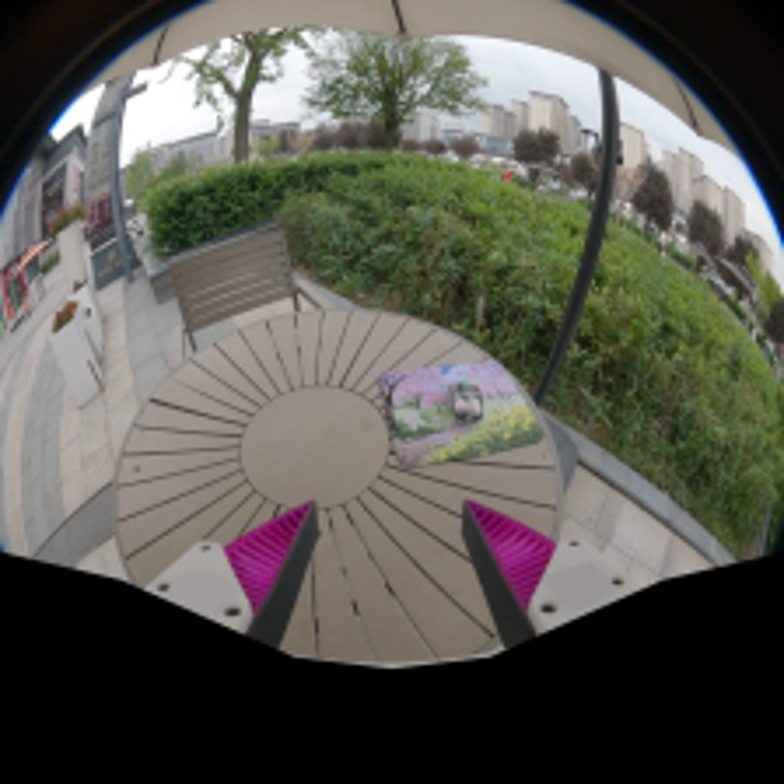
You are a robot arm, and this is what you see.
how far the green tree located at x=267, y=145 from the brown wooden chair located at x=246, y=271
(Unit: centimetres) 500.2cm.
